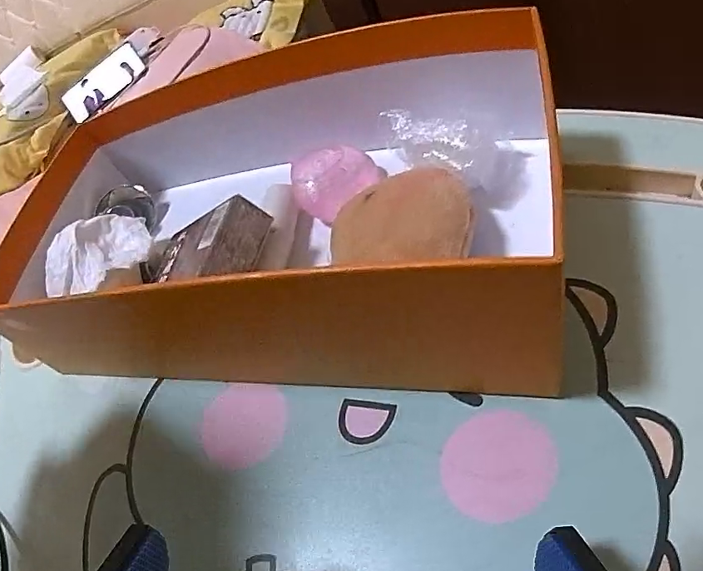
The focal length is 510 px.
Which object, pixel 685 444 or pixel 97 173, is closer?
pixel 685 444

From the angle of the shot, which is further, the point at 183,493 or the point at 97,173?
the point at 97,173

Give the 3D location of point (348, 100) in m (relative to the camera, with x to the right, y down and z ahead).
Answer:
(-0.001, -0.083, 0.220)

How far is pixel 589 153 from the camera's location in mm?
207

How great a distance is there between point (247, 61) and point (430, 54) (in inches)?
3.09

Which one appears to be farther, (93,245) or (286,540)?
(93,245)

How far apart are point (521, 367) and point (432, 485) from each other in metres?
0.044

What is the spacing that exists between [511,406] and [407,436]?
1.34 inches

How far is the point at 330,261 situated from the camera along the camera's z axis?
0.191 metres

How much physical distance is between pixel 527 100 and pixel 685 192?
0.249 ft

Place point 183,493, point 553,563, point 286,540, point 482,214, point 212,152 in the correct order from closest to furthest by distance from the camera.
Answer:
point 553,563 → point 286,540 → point 183,493 → point 482,214 → point 212,152

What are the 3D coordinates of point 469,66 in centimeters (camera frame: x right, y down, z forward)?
(4.7, -9.2, 19.4)

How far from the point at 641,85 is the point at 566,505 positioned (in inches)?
27.75

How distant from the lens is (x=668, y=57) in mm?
558

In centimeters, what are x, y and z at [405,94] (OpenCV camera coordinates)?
(2.3, -8.4, 21.2)

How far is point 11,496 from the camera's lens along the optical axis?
198 mm

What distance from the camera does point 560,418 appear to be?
0.142 metres

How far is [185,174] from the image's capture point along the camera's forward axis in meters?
0.274

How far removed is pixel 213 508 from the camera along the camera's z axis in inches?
6.30

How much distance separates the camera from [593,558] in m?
0.086

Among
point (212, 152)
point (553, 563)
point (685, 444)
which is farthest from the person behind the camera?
point (212, 152)

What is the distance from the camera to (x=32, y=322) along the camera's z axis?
6.93 inches

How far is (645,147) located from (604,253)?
0.230 feet
